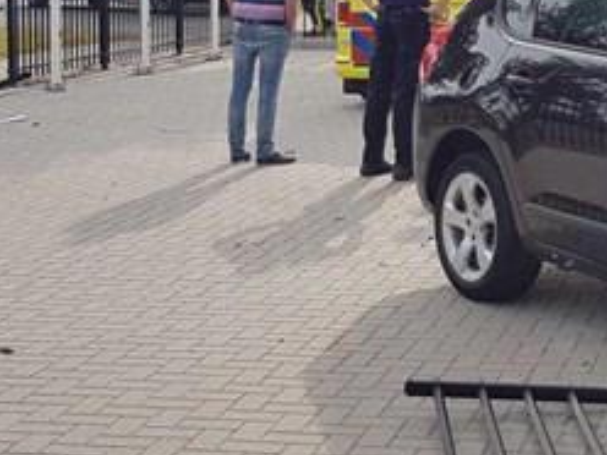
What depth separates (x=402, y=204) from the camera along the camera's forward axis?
1033 centimetres

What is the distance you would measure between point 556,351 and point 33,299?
2533 mm

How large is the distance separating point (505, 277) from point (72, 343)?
1.86 meters

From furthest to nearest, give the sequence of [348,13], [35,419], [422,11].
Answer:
[348,13] > [422,11] > [35,419]

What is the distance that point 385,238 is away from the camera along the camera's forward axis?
9.18 metres

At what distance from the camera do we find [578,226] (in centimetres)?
667

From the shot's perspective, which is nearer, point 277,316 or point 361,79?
point 277,316

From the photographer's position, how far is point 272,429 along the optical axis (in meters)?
5.69

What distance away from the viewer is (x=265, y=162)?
12.0 metres

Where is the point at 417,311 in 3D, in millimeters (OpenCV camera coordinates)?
(502, 373, 7371)

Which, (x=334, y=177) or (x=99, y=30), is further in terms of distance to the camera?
(x=99, y=30)

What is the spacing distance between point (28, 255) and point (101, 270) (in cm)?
61

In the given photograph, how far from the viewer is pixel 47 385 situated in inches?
250

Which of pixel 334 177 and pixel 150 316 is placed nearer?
pixel 150 316

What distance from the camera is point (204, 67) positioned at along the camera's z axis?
816 inches

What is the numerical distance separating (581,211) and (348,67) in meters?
8.56

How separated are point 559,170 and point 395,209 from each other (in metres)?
3.41

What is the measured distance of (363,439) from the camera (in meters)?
5.53

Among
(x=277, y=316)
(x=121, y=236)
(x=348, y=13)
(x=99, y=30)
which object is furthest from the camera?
(x=99, y=30)

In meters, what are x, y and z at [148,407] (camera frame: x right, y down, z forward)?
(-0.54, 0.63, 6.01)

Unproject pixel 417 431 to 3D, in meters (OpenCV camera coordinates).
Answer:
(0.38, 0.68, 5.59)

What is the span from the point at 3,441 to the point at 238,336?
1535 millimetres

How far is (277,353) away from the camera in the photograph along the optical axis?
22.0ft
